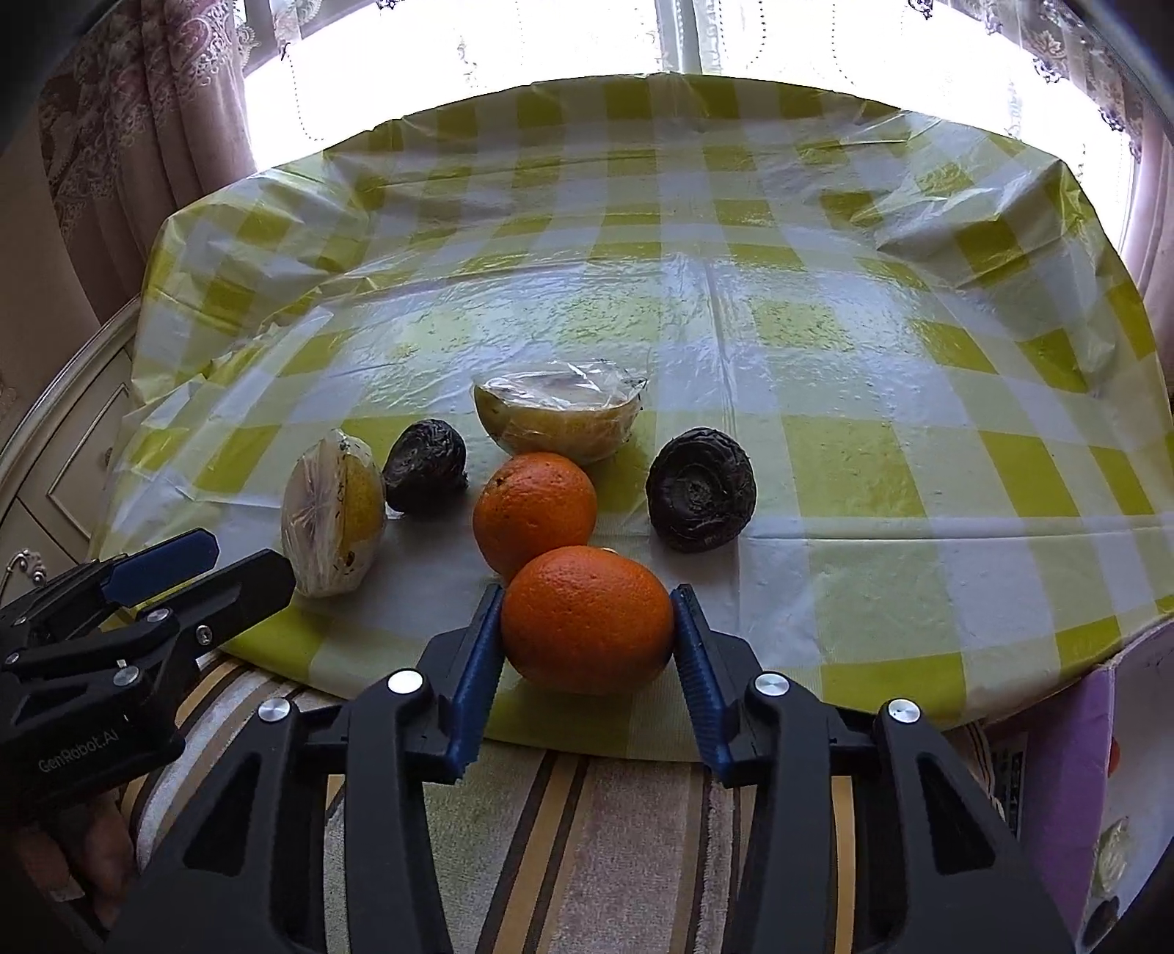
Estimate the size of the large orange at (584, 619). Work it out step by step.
Physical size ≈ 4.1 cm
Edge pixels: (502, 610), (673, 629)
Size in the image = √((673 - 502)² + (629 - 610)²) = 172 px
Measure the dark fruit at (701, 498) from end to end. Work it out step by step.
Physical size ≈ 3.8 cm
Edge pixels: (685, 432), (714, 547)
Size in the image = √((714 - 685)² + (547 - 432)²) = 119 px
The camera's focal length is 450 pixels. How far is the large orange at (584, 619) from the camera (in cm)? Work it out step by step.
Depth = focal length · physical size / size in the image = 450 · 4.1 / 172 = 10.7 cm
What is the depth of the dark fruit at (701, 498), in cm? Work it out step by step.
Depth = focal length · physical size / size in the image = 450 · 3.8 / 119 = 14.4 cm
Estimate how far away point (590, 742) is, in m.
0.11
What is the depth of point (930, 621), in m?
0.12
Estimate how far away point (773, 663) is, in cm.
12.0
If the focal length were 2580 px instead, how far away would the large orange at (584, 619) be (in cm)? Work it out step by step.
Depth = focal length · physical size / size in the image = 2580 · 4.1 / 172 = 61.5 cm
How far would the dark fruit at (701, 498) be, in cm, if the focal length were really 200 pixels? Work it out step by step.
Depth = focal length · physical size / size in the image = 200 · 3.8 / 119 = 6.4 cm
